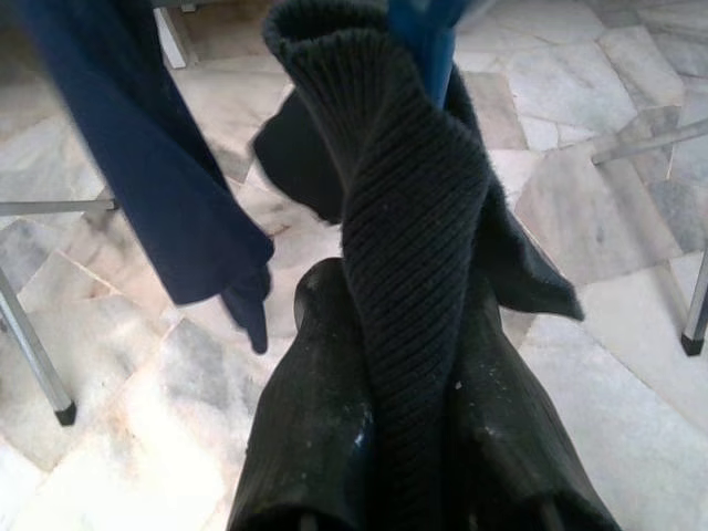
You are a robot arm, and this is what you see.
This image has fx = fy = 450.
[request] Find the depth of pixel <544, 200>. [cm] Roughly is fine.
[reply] 89
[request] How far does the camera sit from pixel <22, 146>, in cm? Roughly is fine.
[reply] 110
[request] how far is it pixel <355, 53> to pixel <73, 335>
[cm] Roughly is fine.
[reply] 95
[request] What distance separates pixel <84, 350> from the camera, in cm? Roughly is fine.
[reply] 81
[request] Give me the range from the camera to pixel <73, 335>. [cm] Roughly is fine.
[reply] 83
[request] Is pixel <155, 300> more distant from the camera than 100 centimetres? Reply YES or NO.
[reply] NO
